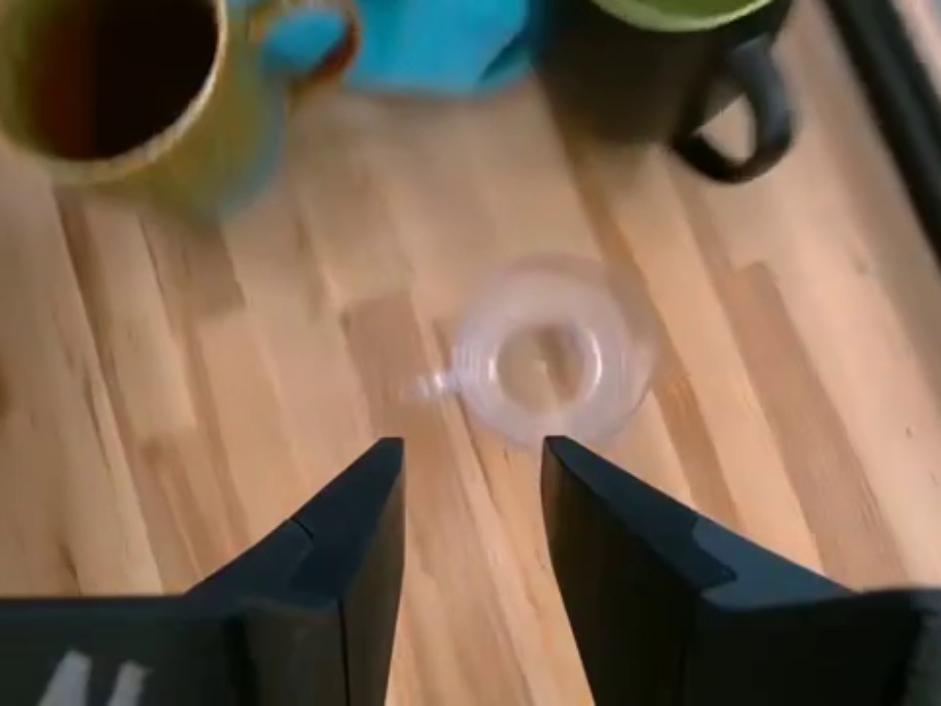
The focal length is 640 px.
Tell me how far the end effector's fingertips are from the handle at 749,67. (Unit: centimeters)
about 19.8 cm
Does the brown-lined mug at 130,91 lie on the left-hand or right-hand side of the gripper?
left
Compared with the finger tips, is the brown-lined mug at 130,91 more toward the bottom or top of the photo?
top
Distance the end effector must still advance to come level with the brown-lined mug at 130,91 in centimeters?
about 22.6 cm
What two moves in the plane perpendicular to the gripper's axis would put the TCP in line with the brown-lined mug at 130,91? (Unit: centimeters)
left 14.8 cm / up 6.7 cm
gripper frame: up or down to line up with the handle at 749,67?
up
